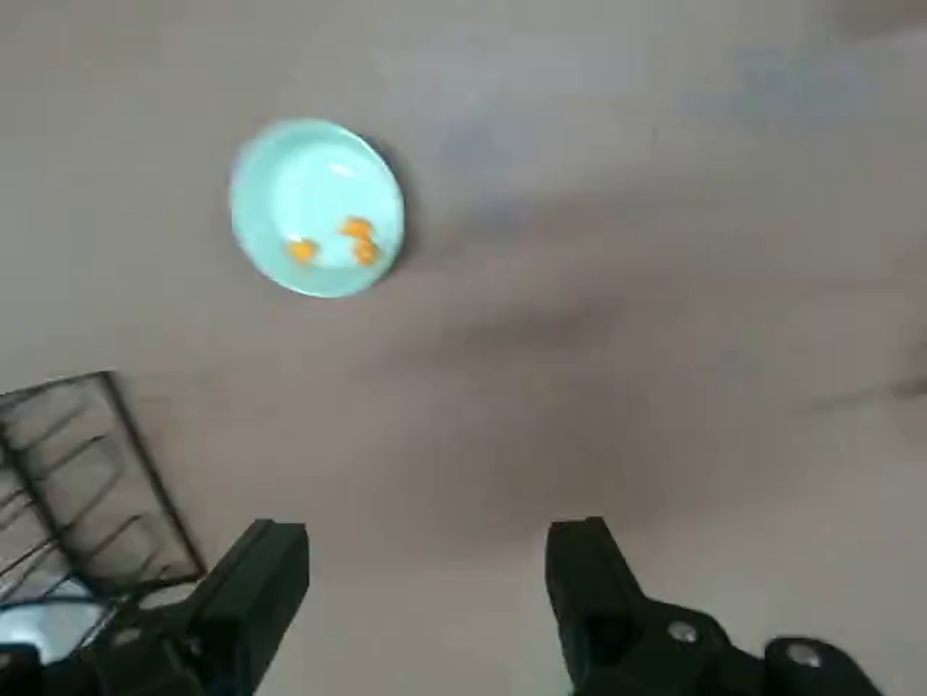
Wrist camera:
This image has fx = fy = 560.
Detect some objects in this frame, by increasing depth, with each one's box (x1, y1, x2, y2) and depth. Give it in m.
1. light turquoise plate: [230, 120, 404, 297], 0.423 m
2. small orange food piece: [340, 216, 374, 241], 0.433 m
3. small orange food piece: [353, 238, 379, 265], 0.435 m
4. small orange food piece: [287, 239, 317, 264], 0.438 m
5. black wire dish rack: [0, 373, 206, 663], 0.546 m
6. white dish: [0, 574, 104, 664], 0.562 m

